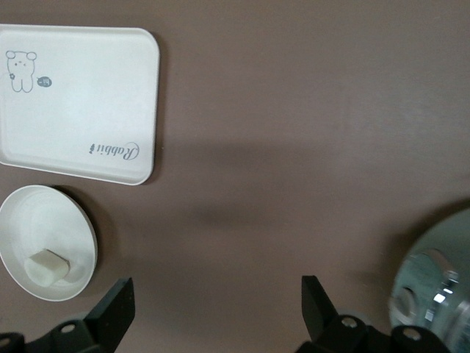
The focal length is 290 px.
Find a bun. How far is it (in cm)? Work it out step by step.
Position in the image: (48, 267)
Edge pixels: (39, 252), (56, 282)
Apparent size = sqrt((56 - 39)^2 + (282 - 252)^2) = 34 px
Actual size ≈ 5.8 cm
Depth = focal length * actual size / apparent size = 290 * 5.8 / 34 = 49.5 cm
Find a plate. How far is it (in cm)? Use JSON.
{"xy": [29, 220], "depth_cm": 48.3}
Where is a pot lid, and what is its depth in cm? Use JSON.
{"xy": [434, 287], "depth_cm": 25.8}
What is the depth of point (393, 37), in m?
0.32
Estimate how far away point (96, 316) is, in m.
0.11
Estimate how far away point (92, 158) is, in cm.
43.9
